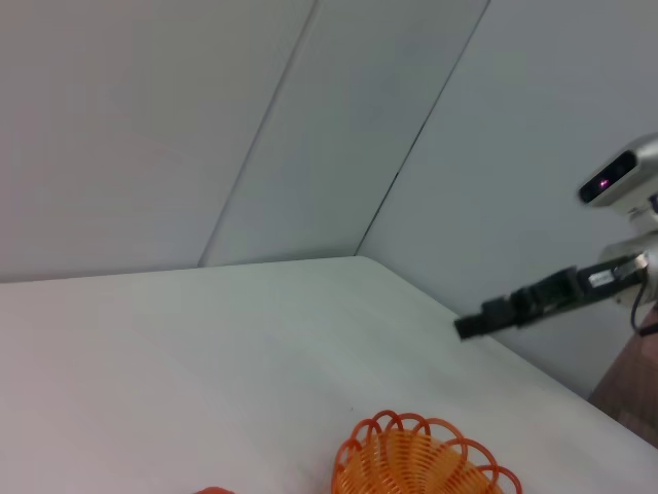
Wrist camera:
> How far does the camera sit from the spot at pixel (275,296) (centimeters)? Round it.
roughly 67 centimeters
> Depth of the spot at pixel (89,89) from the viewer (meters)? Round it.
roughly 0.42 meters
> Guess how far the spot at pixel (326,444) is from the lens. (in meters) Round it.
roughly 0.46 meters
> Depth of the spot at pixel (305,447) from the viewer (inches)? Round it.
roughly 17 inches
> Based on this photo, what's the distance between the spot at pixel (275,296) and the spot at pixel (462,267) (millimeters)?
roughly 358 millimeters
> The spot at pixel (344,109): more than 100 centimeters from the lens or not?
nope
